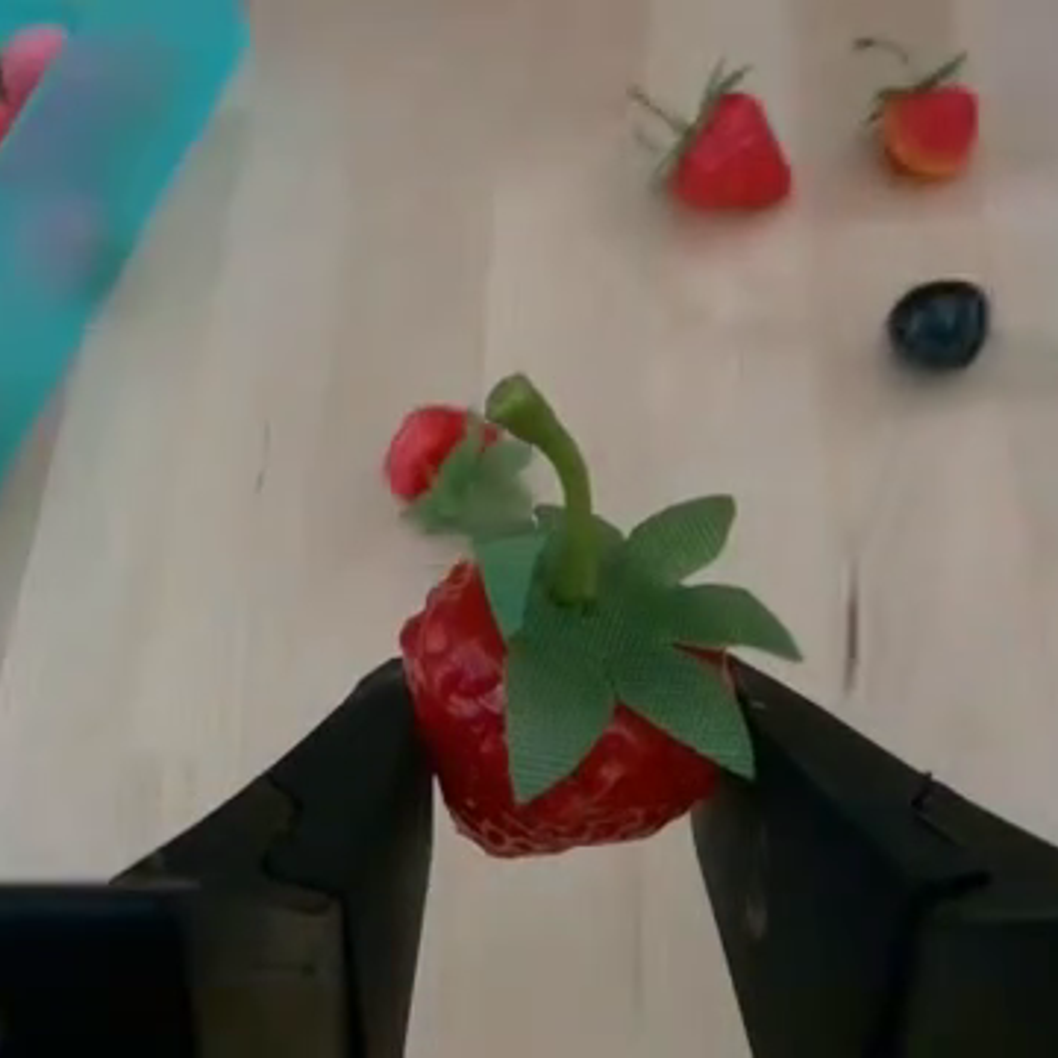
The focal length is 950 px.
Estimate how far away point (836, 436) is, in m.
0.254
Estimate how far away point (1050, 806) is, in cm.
21.1
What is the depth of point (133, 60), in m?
0.310
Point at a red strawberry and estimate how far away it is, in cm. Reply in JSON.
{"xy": [727, 171], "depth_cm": 26.9}
